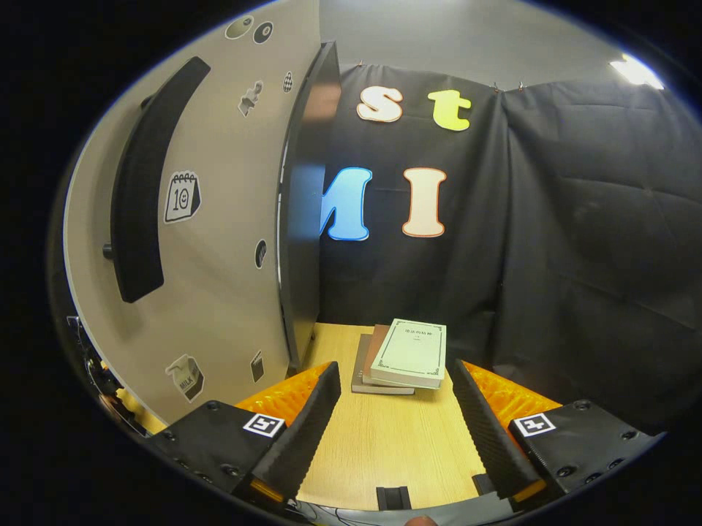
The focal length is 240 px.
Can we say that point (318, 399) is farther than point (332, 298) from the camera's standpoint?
No

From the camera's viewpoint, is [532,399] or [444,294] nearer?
[532,399]

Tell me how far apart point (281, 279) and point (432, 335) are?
1.375 feet

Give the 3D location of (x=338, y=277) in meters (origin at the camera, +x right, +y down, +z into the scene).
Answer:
(-0.045, 0.062, 0.848)

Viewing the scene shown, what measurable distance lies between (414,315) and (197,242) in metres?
0.804

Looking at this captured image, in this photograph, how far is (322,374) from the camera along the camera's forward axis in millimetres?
131

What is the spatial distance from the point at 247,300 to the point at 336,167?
66.2 cm

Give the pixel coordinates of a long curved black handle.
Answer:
(143, 182)

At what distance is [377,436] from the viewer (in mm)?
346

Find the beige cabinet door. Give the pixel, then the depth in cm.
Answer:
(219,241), 21.3 cm

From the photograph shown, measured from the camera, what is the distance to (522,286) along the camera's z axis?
24.58 inches

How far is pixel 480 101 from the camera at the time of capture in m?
0.653

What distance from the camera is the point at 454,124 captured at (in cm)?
70.3

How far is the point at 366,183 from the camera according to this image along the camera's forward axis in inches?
30.79

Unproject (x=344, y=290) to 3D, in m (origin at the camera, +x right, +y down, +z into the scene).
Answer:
(-0.027, 0.114, 0.855)

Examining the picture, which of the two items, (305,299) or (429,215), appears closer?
(305,299)

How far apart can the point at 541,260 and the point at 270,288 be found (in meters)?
0.778

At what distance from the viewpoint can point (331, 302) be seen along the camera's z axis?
86.6 cm

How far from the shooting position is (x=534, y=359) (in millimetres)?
550
